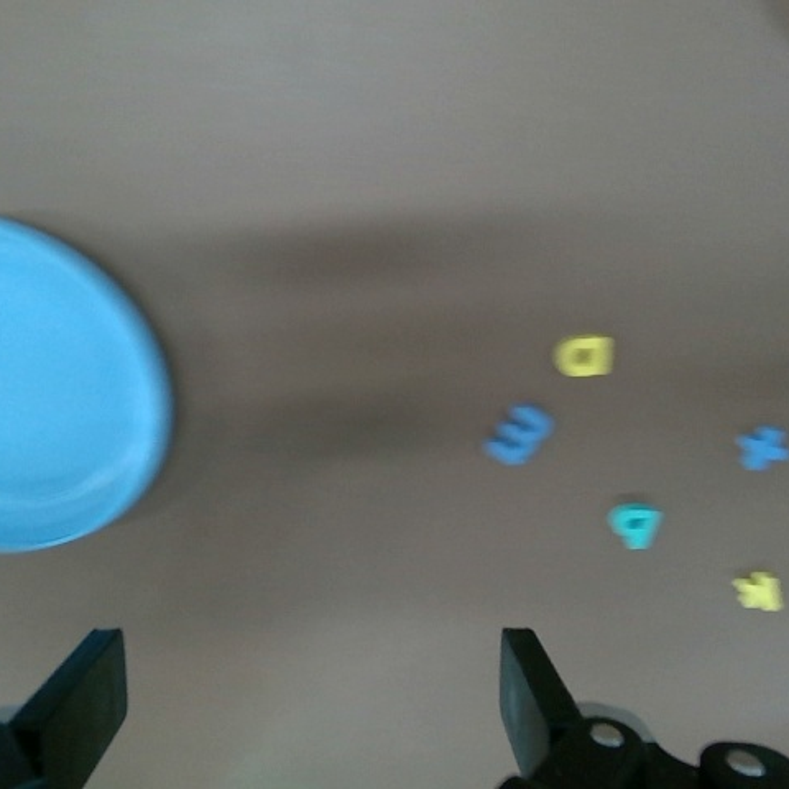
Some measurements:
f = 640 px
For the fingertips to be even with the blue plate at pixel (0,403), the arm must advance 0.206 m.
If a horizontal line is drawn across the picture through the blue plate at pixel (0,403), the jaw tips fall below it.
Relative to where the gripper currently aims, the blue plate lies 0.195 m left and 0.043 m up.
